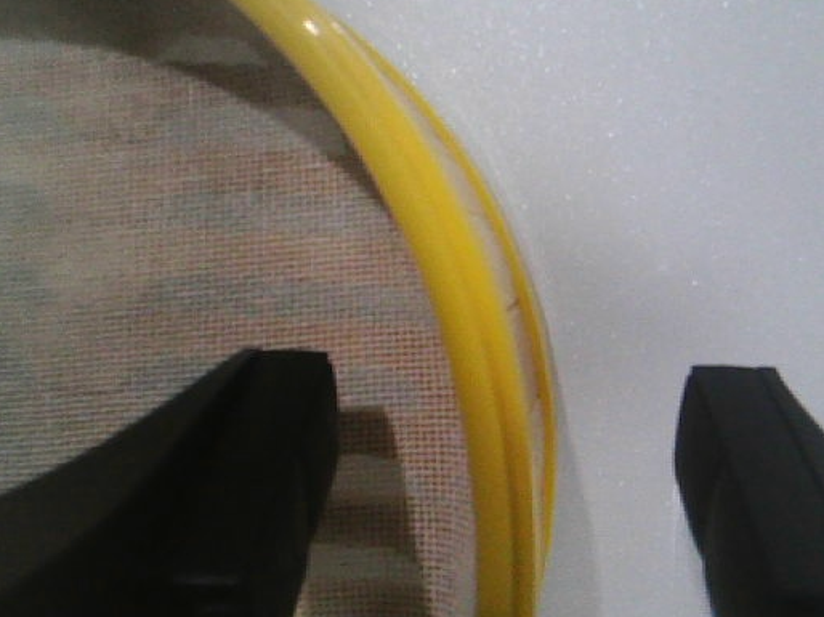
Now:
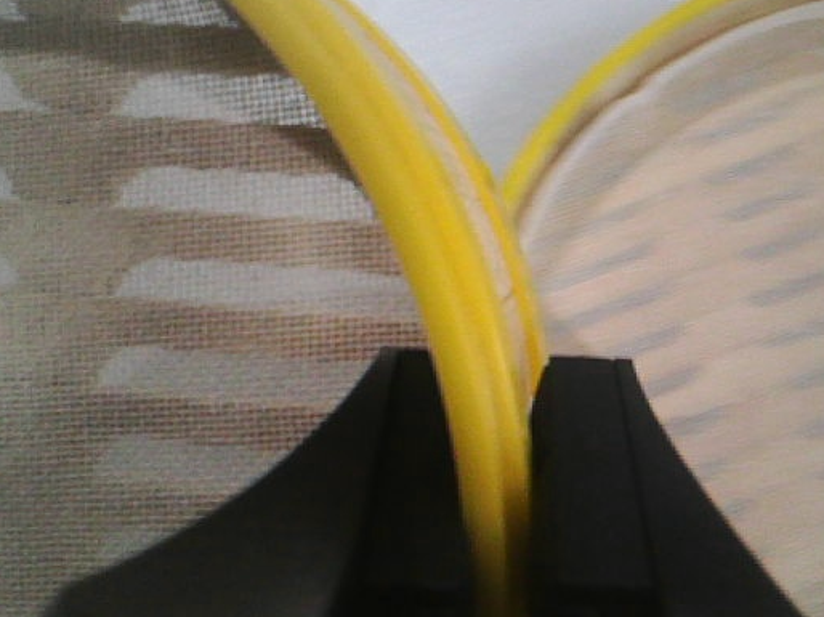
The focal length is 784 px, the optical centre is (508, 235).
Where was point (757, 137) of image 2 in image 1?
out of view
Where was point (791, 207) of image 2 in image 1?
out of view
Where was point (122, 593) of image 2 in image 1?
on the gripper
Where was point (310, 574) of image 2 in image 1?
on the gripper
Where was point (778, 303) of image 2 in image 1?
out of view
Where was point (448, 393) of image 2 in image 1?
moved
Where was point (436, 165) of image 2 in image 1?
moved
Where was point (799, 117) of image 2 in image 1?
out of view
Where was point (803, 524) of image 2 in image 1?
out of view
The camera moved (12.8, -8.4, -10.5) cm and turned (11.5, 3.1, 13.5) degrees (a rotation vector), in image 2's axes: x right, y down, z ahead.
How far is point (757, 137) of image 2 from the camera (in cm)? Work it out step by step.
In image 1: out of view, so can't triangulate
Estimated depth ≈ 25.1 cm
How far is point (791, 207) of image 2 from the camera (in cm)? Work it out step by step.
In image 1: out of view, so can't triangulate
Estimated depth ≈ 24.7 cm
